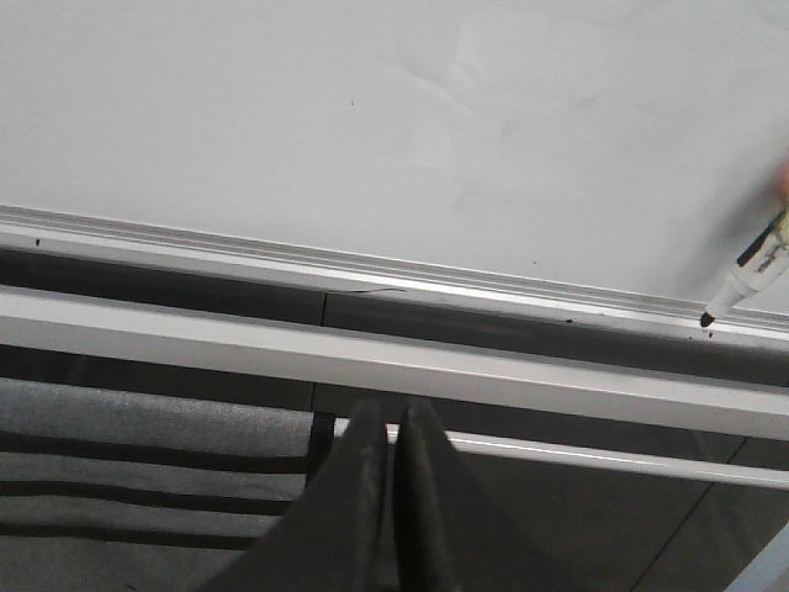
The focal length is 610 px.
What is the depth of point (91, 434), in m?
0.301
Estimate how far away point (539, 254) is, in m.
0.288
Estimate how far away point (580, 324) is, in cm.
28.5
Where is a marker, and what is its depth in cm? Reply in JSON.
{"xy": [762, 262], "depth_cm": 23.6}
